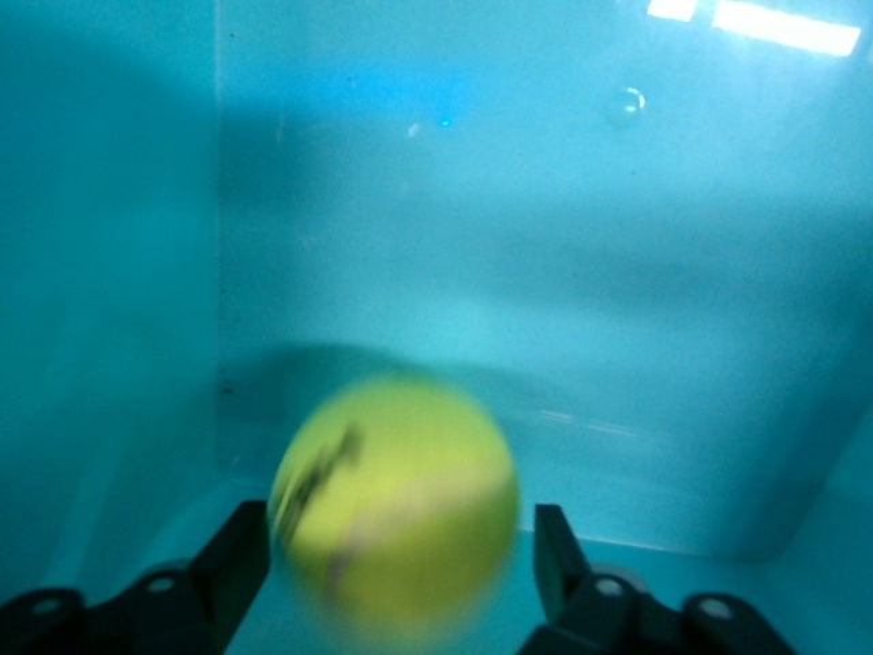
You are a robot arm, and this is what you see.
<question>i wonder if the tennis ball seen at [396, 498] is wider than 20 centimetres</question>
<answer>no</answer>
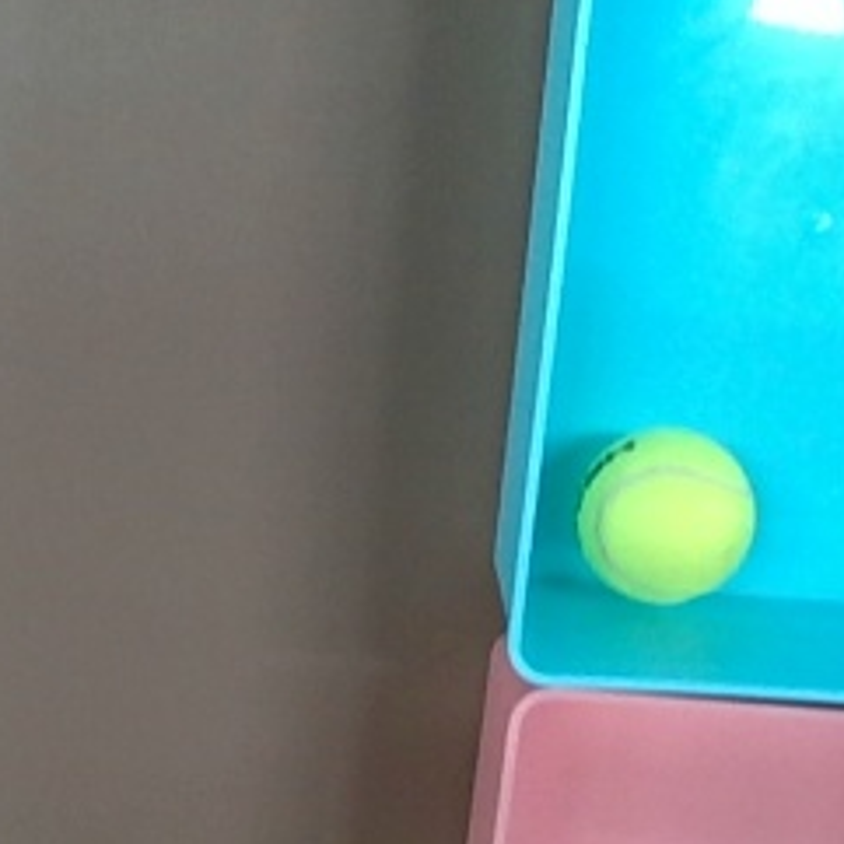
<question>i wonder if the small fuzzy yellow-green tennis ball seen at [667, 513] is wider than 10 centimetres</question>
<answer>no</answer>
